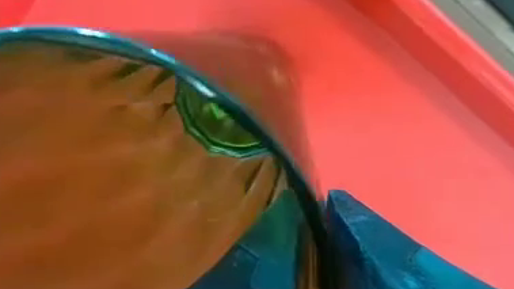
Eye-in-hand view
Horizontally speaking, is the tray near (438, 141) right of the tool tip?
Yes.

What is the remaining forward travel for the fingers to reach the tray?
Something like 11.9 centimeters.

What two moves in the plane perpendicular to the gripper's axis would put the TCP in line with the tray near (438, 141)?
It's 7.2 centimeters right and 2.6 centimeters down in the gripper's frame.

